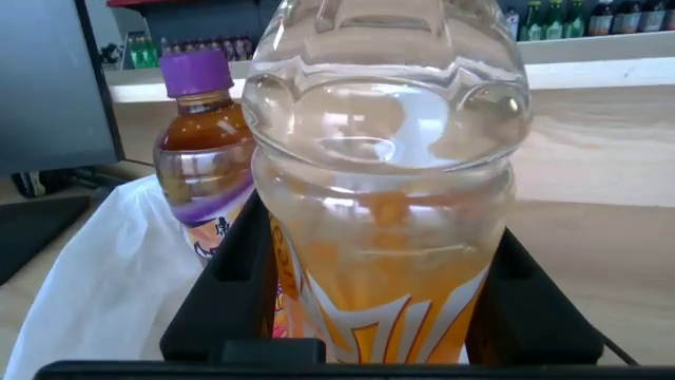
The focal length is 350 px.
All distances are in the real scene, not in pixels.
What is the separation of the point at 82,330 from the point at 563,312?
0.812ft

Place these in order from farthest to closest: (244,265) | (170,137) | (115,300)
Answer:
1. (115,300)
2. (170,137)
3. (244,265)

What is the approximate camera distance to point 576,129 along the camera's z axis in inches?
14.55

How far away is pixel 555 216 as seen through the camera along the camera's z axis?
38.8 cm

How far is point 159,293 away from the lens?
0.270 meters

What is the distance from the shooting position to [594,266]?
0.320m

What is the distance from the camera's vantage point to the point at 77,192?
54.5 cm

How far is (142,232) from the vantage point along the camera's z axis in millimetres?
242

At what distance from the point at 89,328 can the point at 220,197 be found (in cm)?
13.4

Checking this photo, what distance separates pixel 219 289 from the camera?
0.078 meters

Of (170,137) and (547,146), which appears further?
(547,146)

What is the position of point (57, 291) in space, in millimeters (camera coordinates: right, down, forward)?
(-159, 58, 195)

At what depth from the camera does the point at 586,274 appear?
1.025 feet

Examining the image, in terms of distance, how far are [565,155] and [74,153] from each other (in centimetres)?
54.8

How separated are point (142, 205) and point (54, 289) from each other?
68 millimetres

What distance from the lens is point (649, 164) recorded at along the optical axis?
1.210ft

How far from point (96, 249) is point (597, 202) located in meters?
0.492

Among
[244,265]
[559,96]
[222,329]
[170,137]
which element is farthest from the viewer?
[559,96]

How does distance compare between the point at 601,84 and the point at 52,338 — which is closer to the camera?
the point at 52,338

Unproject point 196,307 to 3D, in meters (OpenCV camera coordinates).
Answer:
(-0.030, 0.025, 0.073)

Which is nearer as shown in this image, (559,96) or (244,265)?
(244,265)

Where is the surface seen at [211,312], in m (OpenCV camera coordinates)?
(-0.026, 0.026, 0.072)

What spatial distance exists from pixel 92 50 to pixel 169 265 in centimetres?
26.0
